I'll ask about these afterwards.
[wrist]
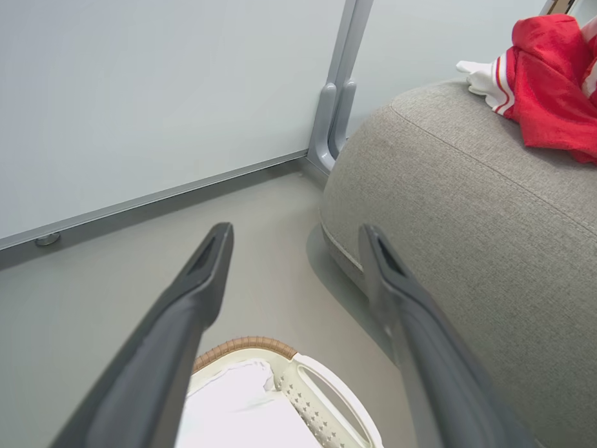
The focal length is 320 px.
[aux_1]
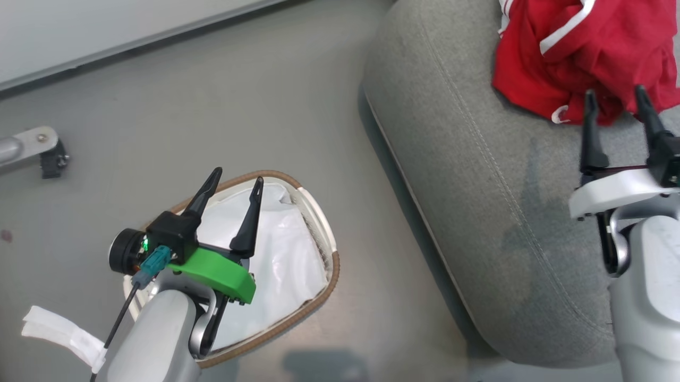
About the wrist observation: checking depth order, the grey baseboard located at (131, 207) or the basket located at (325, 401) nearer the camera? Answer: Going with the basket.
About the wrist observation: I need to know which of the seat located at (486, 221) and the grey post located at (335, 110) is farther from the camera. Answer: The grey post, by depth.
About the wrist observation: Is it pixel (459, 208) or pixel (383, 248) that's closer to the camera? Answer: Pixel (383, 248) is closest.
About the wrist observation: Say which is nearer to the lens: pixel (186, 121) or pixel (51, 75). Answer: pixel (51, 75)
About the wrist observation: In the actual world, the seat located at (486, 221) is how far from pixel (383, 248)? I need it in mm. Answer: My estimate is 283 mm.
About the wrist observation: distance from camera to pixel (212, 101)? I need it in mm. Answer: 512 mm or so.
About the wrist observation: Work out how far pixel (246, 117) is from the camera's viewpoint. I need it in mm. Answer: I'd say 581 mm.
